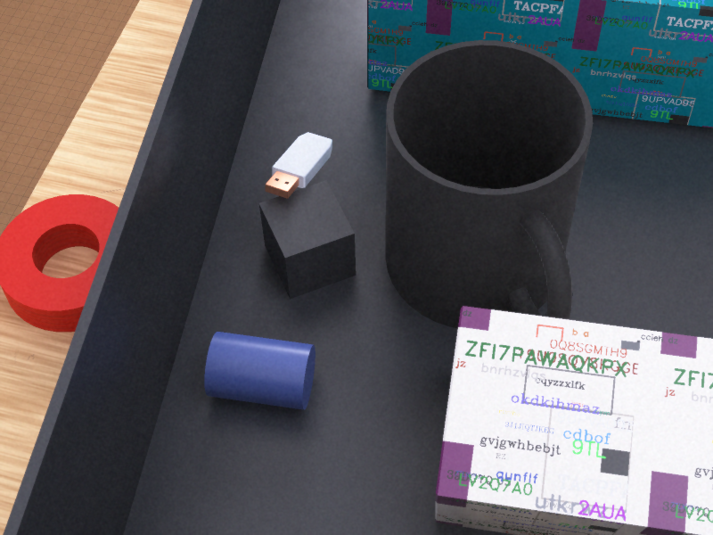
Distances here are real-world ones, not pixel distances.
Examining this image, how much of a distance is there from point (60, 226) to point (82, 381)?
17.0cm

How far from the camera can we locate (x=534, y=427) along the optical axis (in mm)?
443

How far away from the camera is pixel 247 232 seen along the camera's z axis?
59.0cm

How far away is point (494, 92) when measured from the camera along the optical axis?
0.542 m

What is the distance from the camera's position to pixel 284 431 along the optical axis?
20.77 inches

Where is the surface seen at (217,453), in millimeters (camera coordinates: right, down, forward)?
(-61, 82, 522)

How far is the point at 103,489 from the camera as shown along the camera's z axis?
46.6 cm

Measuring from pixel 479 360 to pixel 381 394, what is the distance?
0.094m

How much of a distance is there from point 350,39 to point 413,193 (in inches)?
7.84

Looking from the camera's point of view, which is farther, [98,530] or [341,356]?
[341,356]

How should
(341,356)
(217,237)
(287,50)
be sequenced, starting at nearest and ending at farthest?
(341,356) → (217,237) → (287,50)

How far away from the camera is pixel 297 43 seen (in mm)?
665

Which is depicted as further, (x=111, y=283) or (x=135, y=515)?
(x=135, y=515)

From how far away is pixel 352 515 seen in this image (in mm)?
504

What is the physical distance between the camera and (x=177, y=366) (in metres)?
0.548

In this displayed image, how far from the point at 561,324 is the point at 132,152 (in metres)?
0.272

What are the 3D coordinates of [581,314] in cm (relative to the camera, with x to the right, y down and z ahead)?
(10.6, 2.2, 56.0)
